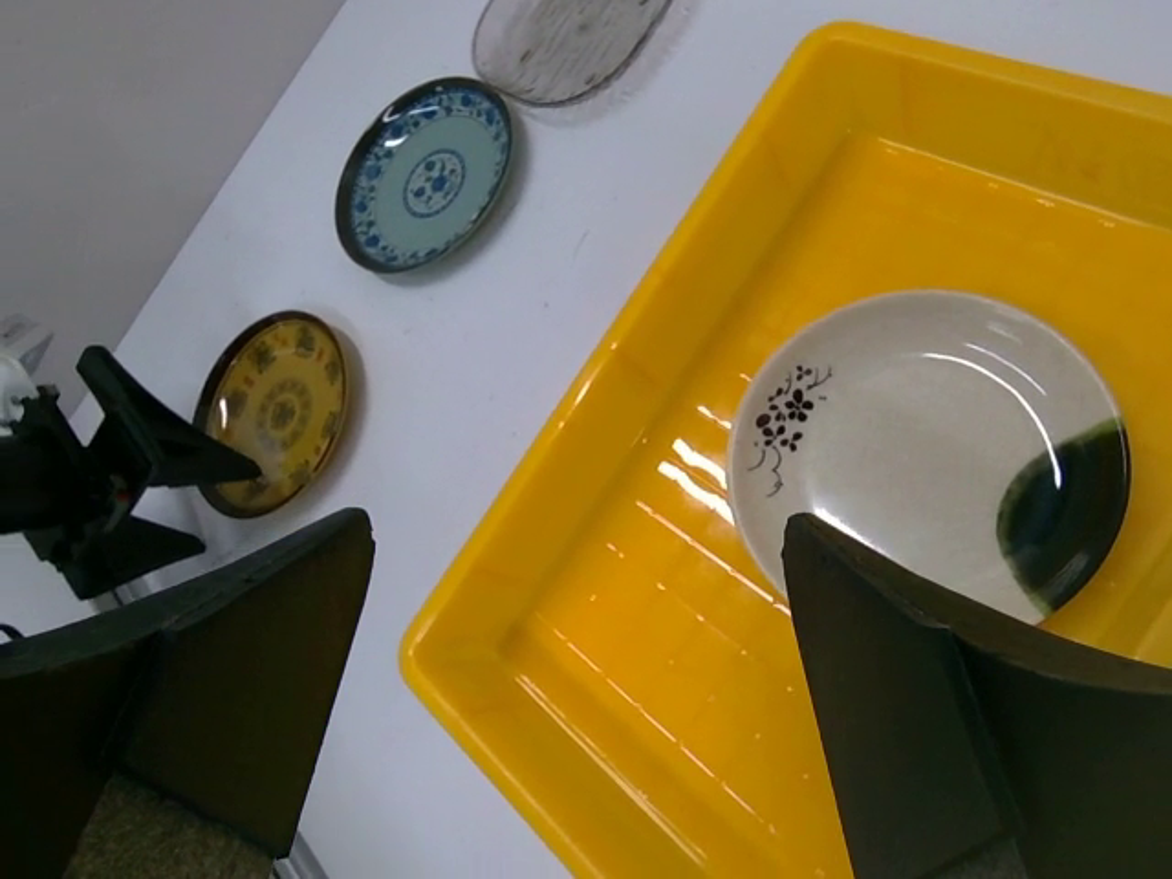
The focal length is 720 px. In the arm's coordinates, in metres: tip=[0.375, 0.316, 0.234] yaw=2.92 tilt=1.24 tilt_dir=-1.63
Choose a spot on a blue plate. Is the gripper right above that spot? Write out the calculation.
Blue plate: at (425, 173)
Spot straight below the gripper: (791, 613)
Offset right in the picture ≈ -0.229 m
Offset up in the picture ≈ 0.310 m
Picture right, in the arm's axes = (cos(yaw), sin(yaw)) = (cos(2.92), sin(2.92)) = (-0.976, 0.220)
Picture up, in the arm's axes = (-sin(yaw), cos(yaw)) = (-0.220, -0.976)
Move = offset right · picture right + offset up · picture up = -0.229 · (-0.976, 0.220) + 0.310 · (-0.220, -0.976) = (0.155, -0.353) m
Goal = tip + move = (0.375, 0.316) + (0.155, -0.353) = (0.530, -0.037) m
Distance to move = √(0.155² + (-0.353)²) = 0.386 m
Lined up (within 0.02 m)? 0.386 ≥ 0.02, so no
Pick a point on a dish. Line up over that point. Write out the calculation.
Dish: at (934, 422)
Spot straight below the gripper: (791, 613)
Offset right in the picture ≈ 0.071 m
Offset up in the picture ≈ 0.076 m
Picture right, in the arm's axes = (cos(yaw), sin(yaw)) = (cos(2.92), sin(2.92)) = (-0.976, 0.220)
Picture up, in the arm's axes = (-sin(yaw), cos(yaw)) = (-0.220, -0.976)
Move = offset right · picture right + offset up · picture up = 0.071 · (-0.976, 0.220) + 0.076 · (-0.220, -0.976) = (-0.086, -0.059) m
Goal = tip + move = (0.375, 0.316) + (-0.086, -0.059) = (0.289, 0.257) m
Distance to move = √((-0.086)² + (-0.059)²) = 0.104 m
Lined up to begin with (within 0.02 m)? 0.104 ≥ 0.02, so no
